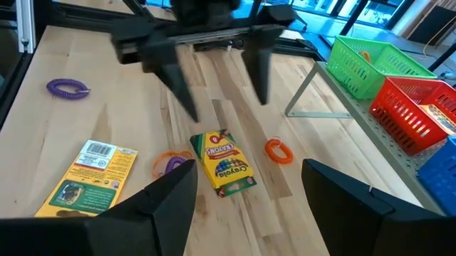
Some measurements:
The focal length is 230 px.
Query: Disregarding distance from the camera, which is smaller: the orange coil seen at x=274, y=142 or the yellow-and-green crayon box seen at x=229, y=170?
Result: The orange coil
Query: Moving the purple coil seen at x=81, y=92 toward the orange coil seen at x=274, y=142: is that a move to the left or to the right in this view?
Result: Right
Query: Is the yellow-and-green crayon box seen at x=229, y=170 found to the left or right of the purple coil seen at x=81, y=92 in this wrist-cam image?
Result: Right
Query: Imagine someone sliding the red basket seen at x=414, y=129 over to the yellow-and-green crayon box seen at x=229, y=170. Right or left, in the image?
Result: Left
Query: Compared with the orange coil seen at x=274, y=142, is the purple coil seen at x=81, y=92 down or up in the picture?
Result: Up
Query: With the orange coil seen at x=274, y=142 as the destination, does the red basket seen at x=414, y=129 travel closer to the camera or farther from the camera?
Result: Farther
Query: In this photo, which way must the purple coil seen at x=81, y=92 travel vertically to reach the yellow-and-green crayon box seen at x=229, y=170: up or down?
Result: Down
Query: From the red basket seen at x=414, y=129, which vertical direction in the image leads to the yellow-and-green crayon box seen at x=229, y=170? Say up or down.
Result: Down
